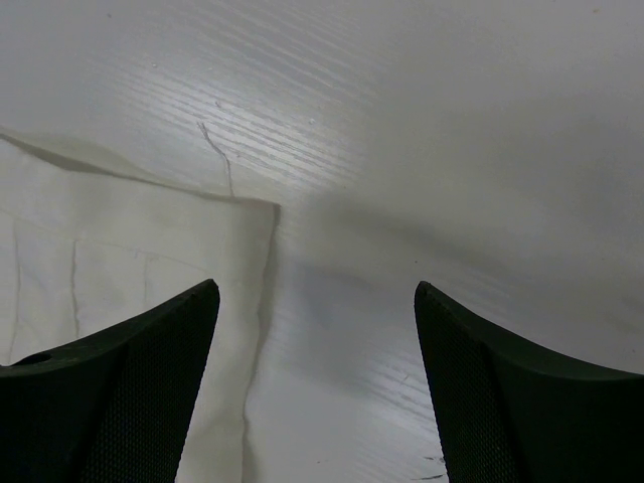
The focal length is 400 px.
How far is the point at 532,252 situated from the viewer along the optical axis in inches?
6.51

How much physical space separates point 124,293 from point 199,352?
101 mm

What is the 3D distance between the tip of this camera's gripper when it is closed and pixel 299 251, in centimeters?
3.8

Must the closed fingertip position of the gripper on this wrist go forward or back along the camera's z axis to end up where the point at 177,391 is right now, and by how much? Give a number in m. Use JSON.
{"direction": "back", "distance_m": 0.040}

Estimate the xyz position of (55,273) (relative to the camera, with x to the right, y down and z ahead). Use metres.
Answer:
(-0.146, 0.018, 0.208)

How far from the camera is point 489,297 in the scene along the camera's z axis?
0.172m

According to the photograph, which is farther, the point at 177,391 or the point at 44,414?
the point at 177,391

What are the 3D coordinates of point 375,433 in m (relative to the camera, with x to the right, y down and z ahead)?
(0.022, 0.097, 0.195)

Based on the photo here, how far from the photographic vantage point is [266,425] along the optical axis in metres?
0.206

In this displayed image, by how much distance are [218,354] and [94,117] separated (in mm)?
131

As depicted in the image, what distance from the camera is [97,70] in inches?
7.17

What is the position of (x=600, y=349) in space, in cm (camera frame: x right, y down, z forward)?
(11.6, 4.8, 16.9)

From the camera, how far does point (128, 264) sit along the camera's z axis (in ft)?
0.655

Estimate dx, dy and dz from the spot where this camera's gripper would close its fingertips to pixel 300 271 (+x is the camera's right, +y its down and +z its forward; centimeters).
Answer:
(-0.8, -0.4, 3.6)

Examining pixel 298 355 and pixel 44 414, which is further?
pixel 298 355

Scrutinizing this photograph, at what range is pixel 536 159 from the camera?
0.519 ft

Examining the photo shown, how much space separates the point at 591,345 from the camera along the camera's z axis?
16.9cm

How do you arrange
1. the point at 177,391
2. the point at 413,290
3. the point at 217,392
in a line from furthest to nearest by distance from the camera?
the point at 217,392
the point at 413,290
the point at 177,391

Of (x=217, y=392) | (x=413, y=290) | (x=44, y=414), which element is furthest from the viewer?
(x=217, y=392)

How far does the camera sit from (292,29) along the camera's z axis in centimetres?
16.4

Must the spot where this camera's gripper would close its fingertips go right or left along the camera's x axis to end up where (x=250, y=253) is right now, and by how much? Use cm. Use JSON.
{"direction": "left", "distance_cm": 3.3}

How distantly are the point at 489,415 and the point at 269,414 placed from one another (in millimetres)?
151

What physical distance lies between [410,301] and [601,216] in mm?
85

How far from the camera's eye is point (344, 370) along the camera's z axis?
191 mm

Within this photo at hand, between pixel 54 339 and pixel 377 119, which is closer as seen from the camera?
pixel 377 119

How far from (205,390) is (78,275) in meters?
0.090

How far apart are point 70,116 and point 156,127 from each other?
46mm
